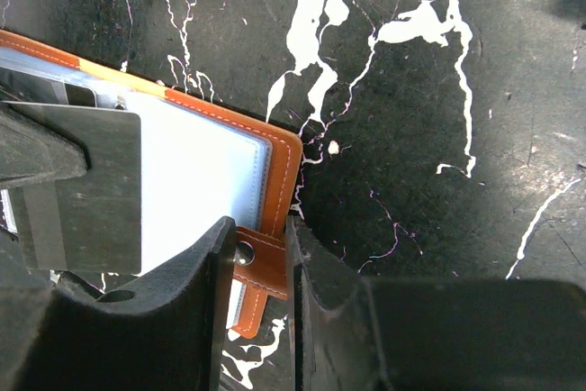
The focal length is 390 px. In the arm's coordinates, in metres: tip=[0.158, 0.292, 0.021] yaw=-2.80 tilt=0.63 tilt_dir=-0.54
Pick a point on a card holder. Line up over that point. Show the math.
Card holder: at (263, 276)
Spot straight below the gripper: (260, 222)
Gap right in the picture ≈ 0.005 m
Gap up in the picture ≈ -0.019 m
Picture right, in the arm's axes = (cos(yaw), sin(yaw)) = (cos(-2.80), sin(-2.80)) = (-0.942, -0.335)
Picture up, in the arm's axes = (-sin(yaw), cos(yaw)) = (0.335, -0.942)
Move = gap right · picture right + gap up · picture up = 0.005 · (-0.942, -0.335) + (-0.019) · (0.335, -0.942) = (-0.011, 0.016) m
Target = tip + move = (0.158, 0.292) + (-0.011, 0.016) = (0.147, 0.308) m
Length of the move = √((-0.011)² + 0.016²) = 0.019 m
Lined up before the move (within 0.02 m)? 0.019 < 0.02, so yes
